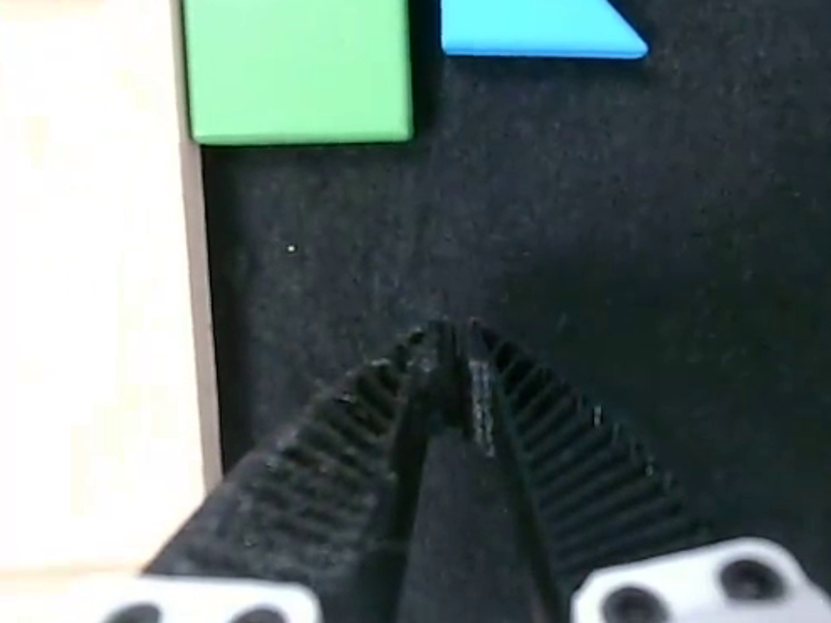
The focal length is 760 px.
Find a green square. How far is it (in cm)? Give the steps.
Pixel: (297, 41)
Endpoints: (187, 33), (408, 25)
Size in the image = √((408 − 187)² + (33 − 25)²) = 221 px
Actual size ≈ 3.6 cm
Distance from the camera = focal length × actual size / size in the image = 760 × 3.6 / 221 = 12.4 cm
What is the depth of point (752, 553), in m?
0.08
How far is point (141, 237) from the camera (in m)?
0.13
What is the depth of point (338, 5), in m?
0.12
